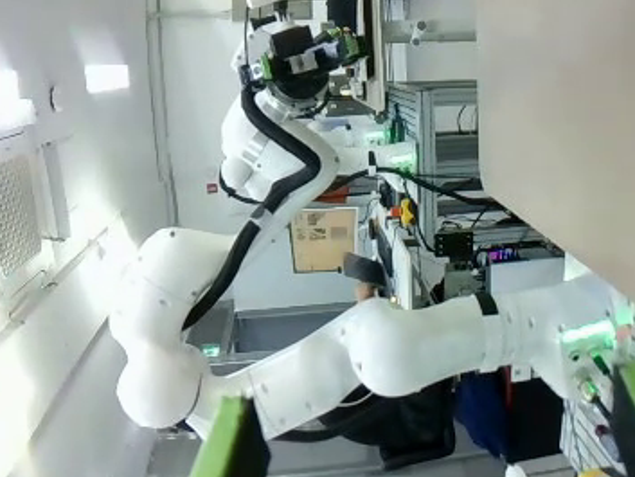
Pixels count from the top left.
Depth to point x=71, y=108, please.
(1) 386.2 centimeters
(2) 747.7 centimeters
1
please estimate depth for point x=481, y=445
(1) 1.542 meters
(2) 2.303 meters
2
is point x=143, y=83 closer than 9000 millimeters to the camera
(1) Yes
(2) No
1
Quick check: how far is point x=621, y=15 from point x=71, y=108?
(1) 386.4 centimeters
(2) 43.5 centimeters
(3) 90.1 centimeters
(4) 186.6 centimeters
1
